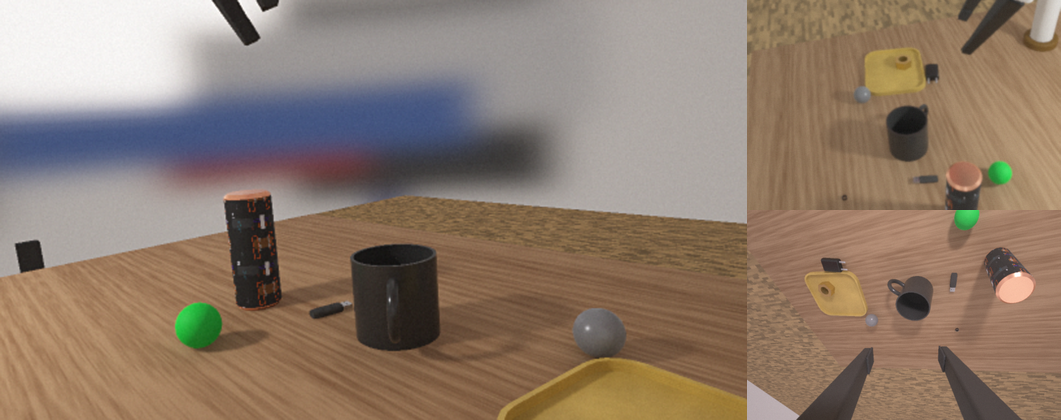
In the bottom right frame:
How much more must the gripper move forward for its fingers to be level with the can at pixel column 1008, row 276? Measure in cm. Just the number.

10.8

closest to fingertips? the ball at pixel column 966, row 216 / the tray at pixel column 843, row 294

ball

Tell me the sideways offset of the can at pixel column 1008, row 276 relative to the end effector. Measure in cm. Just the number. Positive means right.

15.2

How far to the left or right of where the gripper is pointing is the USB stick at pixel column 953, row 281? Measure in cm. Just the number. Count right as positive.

11.6

